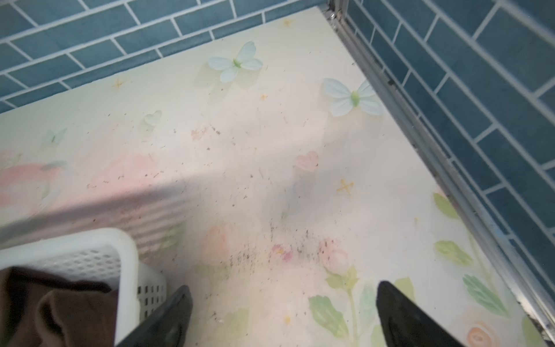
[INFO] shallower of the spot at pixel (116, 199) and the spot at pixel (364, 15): The spot at pixel (116, 199).
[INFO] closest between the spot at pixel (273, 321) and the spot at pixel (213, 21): The spot at pixel (273, 321).
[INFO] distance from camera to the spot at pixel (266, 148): 316 millimetres.
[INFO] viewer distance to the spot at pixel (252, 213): 280 millimetres.
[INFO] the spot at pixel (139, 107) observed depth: 378 millimetres.
